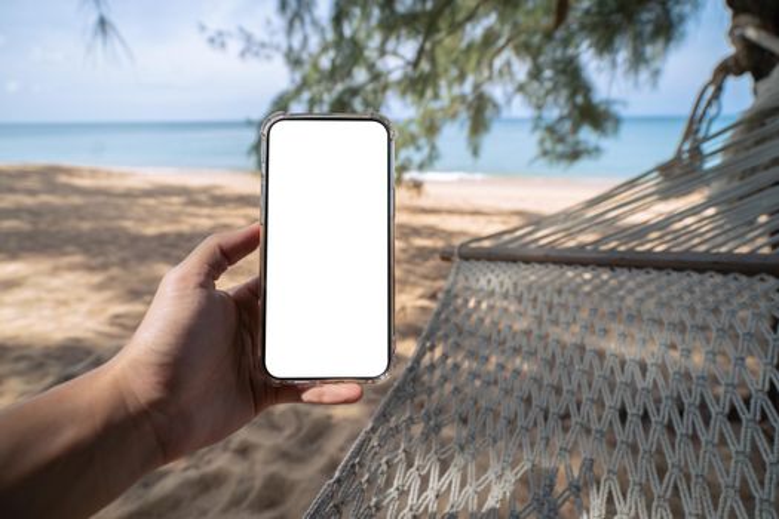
### Tell me whether the smartphone is closer to the camera than the spot at (649, 319). Reply YES or NO.
YES

### Depth ordering question: the spot at (358, 224) in front of the spot at (419, 418) relative to the camera? Reply YES or NO.
YES

### I'm wondering how far the smartphone at (328, 248) is from the phone frame at (264, 239).
approx. 0.037 metres

### How far does the phone frame lie from the point of view of this shot?
approx. 0.405 metres

### How much distance separates the camera from the spot at (184, 325)?
approx. 0.403 metres

### Next, the distance between the spot at (649, 319) and the spot at (358, 224).
approx. 0.253 metres

